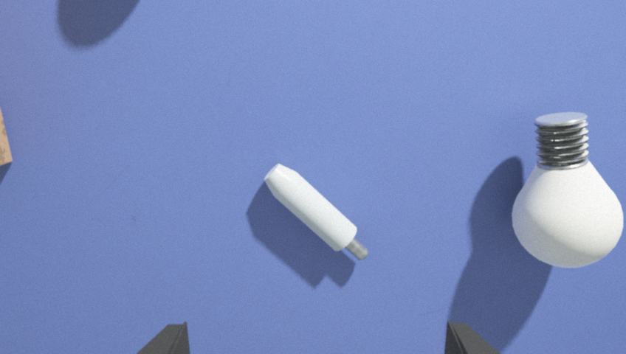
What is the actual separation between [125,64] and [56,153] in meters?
0.042

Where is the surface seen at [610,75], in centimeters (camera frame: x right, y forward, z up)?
(11.4, 17.8, 3.9)

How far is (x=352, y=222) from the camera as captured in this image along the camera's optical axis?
186 millimetres

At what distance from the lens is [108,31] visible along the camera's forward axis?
0.530 feet

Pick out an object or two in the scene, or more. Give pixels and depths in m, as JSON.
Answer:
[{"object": "bulb", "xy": [566, 198], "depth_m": 0.157}, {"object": "plug", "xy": [314, 210], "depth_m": 0.171}]

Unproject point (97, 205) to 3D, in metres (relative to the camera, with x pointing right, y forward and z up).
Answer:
(-0.082, 0.177, -0.011)

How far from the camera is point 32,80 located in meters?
0.164

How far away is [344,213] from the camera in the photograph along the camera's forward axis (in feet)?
0.606

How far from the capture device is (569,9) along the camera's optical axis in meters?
0.170

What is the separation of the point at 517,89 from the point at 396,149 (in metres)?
0.051

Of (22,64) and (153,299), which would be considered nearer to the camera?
(22,64)

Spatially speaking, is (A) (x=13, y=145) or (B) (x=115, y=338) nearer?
(A) (x=13, y=145)

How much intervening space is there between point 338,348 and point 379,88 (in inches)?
4.40

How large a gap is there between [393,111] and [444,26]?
36mm

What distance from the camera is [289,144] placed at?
176 mm

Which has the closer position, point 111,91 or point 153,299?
point 111,91

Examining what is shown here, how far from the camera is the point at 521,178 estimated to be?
186 millimetres

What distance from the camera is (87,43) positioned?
162 millimetres
